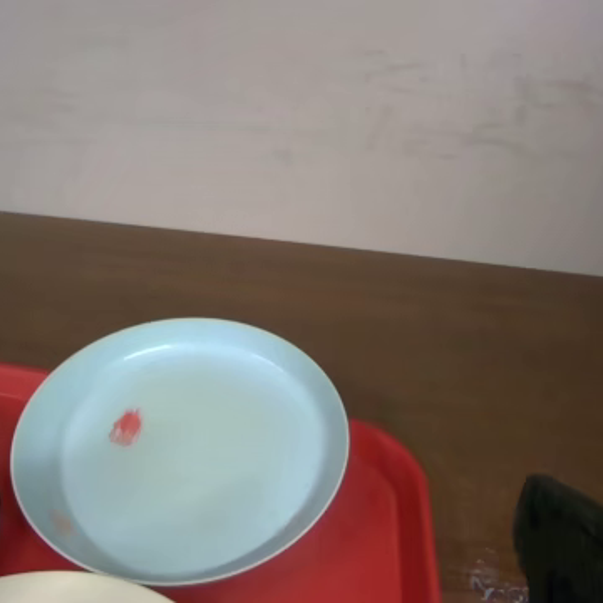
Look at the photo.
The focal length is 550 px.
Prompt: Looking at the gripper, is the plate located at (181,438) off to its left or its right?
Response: left

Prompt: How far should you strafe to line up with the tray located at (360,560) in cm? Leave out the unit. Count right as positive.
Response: +5.4

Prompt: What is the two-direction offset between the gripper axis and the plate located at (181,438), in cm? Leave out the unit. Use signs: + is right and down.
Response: [-4.4, +14.2]

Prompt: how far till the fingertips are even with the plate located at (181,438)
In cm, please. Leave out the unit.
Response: 19.3

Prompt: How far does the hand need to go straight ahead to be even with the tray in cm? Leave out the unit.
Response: 12.3

